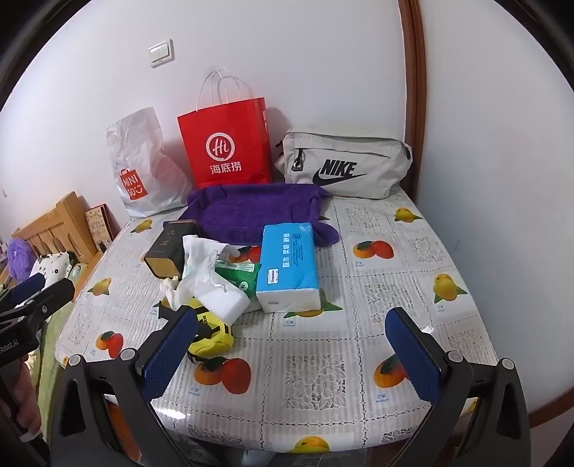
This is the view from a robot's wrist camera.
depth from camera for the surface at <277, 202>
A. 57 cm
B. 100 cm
A.
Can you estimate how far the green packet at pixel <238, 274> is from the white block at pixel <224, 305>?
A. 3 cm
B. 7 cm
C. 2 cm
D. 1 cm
B.
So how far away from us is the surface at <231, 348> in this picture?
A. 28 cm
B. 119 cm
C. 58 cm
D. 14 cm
A.
